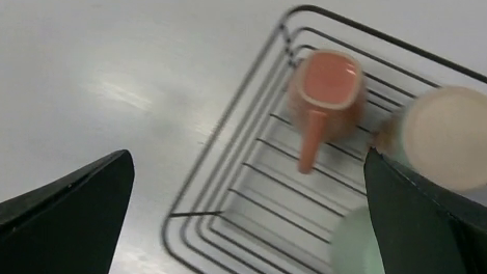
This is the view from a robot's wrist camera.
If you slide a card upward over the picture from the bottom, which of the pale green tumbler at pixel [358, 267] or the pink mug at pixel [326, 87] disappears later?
the pink mug

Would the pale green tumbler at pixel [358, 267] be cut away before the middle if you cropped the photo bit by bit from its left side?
no

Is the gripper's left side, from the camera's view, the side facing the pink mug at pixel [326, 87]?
no

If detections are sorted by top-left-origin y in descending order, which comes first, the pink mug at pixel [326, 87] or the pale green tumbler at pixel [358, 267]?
the pale green tumbler

